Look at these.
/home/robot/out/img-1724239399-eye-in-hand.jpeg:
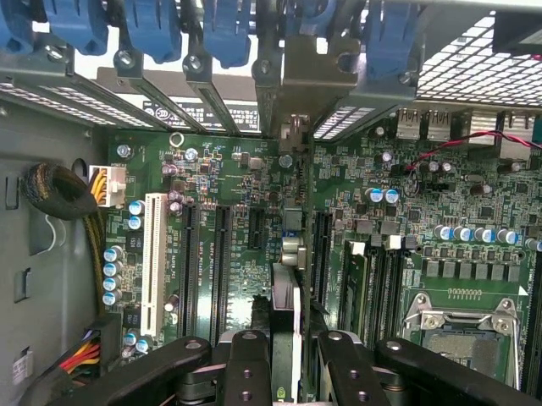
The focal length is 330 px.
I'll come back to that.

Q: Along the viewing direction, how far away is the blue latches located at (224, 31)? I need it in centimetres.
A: Its depth is about 8.4 centimetres.
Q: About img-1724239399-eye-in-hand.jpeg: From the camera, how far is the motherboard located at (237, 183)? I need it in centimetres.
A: About 20.8 centimetres.
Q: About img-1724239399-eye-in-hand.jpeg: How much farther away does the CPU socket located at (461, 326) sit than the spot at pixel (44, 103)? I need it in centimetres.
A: That's about 7.7 centimetres.
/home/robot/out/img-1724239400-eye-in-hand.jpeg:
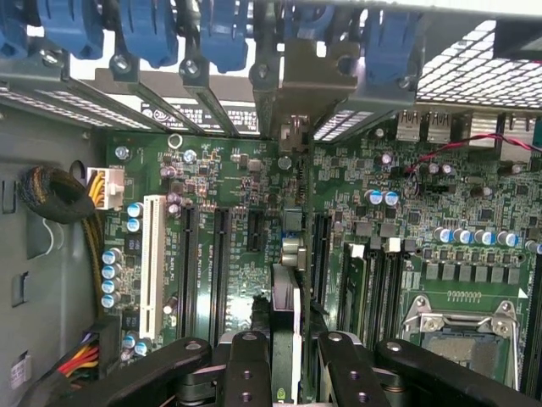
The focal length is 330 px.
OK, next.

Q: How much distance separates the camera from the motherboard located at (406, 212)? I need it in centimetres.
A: Its depth is about 20.9 centimetres.
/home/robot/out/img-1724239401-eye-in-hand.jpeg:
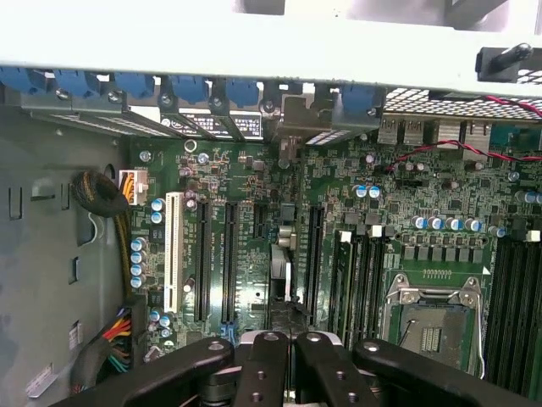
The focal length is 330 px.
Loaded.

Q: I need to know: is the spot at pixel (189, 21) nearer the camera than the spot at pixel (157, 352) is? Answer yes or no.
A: Yes
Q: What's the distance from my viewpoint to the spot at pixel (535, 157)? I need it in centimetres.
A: It's 24.0 centimetres away.
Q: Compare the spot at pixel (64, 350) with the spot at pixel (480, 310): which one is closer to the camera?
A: The spot at pixel (64, 350) is closer to the camera.
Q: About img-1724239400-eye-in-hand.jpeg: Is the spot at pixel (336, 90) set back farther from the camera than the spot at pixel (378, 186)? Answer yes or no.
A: No
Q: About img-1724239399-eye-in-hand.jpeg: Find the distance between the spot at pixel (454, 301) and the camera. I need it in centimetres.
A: 21.3 centimetres from the camera.
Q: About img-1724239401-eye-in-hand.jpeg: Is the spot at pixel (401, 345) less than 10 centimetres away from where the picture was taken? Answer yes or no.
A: No
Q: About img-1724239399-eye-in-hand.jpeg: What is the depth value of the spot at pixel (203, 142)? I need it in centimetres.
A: It's roughly 20.6 centimetres from the lens.
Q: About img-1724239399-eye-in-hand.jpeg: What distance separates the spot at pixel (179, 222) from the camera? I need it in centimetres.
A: The depth is 20.9 centimetres.
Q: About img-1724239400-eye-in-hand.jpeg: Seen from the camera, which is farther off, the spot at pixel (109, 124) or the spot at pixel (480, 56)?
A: The spot at pixel (109, 124) is further.
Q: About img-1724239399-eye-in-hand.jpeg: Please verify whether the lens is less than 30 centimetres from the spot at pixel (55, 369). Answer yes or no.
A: Yes
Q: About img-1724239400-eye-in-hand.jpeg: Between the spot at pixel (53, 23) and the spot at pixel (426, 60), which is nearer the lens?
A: The spot at pixel (53, 23) is closer.
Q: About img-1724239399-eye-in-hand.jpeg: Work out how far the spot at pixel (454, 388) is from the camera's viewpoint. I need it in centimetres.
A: Maybe 8.2 centimetres.
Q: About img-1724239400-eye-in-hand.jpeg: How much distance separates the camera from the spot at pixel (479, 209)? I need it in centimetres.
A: Roughly 20.9 centimetres from the viewpoint.
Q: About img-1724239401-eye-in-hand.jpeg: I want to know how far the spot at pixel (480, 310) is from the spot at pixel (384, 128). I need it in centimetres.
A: Close to 16.0 centimetres.
